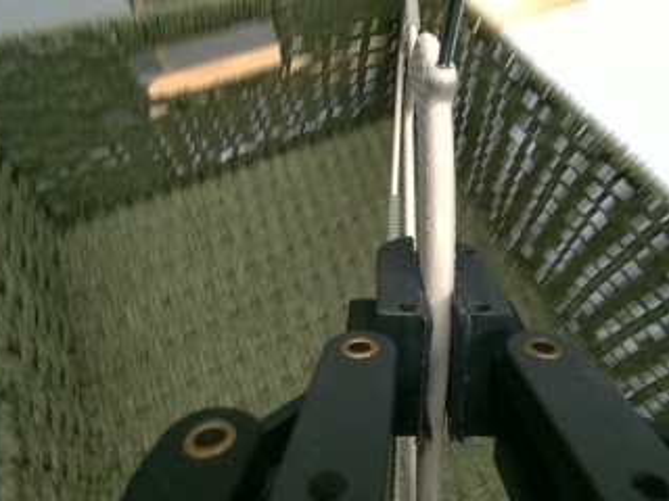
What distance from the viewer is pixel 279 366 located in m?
0.254

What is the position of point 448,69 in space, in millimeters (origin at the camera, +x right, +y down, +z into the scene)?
(21, -34, 83)

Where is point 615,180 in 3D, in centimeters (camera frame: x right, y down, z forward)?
(11.7, -2.9, 17.8)

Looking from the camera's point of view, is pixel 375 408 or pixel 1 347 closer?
pixel 375 408

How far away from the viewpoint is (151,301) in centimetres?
27.9

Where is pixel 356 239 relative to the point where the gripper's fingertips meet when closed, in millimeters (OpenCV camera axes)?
(-6, -15, 183)

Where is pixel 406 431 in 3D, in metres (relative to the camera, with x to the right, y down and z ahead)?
(0.013, 0.033, 0.082)

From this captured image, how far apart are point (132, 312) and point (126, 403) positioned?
0.176ft

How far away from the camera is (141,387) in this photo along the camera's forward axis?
0.252 meters

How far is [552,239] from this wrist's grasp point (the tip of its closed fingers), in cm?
15.7

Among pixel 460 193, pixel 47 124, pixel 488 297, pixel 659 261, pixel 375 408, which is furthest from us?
pixel 460 193

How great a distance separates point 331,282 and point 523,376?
0.217m

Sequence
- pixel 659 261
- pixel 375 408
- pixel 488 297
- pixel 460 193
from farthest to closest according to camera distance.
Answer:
pixel 460 193
pixel 659 261
pixel 488 297
pixel 375 408

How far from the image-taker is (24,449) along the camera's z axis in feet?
0.582

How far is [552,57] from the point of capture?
399 mm

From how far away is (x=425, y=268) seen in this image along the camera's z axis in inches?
3.55

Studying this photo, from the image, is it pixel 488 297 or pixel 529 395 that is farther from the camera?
pixel 488 297

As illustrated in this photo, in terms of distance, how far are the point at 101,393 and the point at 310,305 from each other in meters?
0.119

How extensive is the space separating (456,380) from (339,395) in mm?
30

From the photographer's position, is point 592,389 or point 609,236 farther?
point 609,236

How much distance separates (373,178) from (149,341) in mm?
175

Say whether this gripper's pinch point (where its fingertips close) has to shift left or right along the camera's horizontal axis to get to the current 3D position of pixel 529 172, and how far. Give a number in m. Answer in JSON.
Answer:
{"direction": "right", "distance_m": 0.083}

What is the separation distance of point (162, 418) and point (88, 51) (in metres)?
0.191

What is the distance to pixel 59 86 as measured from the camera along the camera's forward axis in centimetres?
24.8

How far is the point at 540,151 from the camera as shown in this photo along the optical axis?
0.217 m

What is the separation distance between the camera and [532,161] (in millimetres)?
226

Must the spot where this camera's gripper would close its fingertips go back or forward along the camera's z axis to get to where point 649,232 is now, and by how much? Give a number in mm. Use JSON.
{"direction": "forward", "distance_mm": 59}
